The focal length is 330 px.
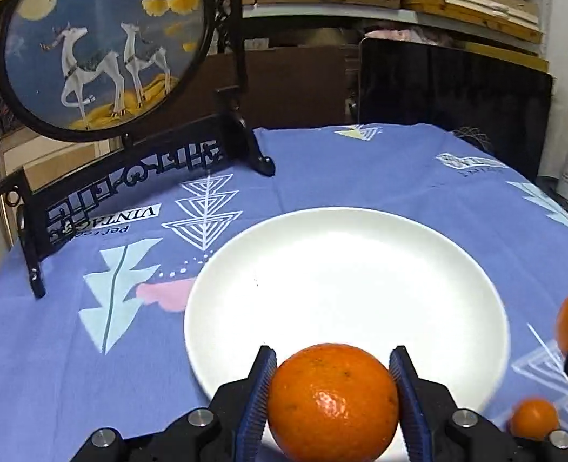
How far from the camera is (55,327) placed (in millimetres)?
282

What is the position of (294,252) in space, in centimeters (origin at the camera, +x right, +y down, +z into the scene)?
(1.0, 2.2, 33.2)

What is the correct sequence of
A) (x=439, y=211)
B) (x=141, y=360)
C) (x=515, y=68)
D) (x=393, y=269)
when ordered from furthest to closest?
(x=515, y=68)
(x=439, y=211)
(x=393, y=269)
(x=141, y=360)

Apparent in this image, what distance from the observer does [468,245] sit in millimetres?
342

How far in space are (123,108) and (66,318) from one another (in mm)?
270

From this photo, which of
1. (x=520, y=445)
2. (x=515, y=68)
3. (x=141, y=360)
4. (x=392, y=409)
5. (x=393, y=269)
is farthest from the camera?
(x=515, y=68)

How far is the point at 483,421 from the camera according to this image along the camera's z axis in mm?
62

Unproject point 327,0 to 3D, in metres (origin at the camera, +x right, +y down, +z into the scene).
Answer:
(0.118, -0.842, 0.988)

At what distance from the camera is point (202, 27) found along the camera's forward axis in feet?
1.325

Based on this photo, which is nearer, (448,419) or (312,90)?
(448,419)

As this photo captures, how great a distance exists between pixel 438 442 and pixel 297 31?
4.321 ft

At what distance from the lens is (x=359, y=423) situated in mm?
78

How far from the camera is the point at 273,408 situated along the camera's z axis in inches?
3.54

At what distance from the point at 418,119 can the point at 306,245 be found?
1.049m

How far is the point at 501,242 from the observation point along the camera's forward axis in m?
0.341

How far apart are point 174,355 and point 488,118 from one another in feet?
4.672

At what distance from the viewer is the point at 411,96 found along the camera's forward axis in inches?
43.59

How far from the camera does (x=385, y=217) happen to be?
1.104 feet

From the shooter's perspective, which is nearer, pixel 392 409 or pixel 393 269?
pixel 392 409

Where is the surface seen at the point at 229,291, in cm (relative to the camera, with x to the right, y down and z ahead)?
(-4.8, 5.2, 28.7)

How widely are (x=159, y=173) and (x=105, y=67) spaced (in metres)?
0.186

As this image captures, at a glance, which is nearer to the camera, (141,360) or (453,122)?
(141,360)

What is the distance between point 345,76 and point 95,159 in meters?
0.993
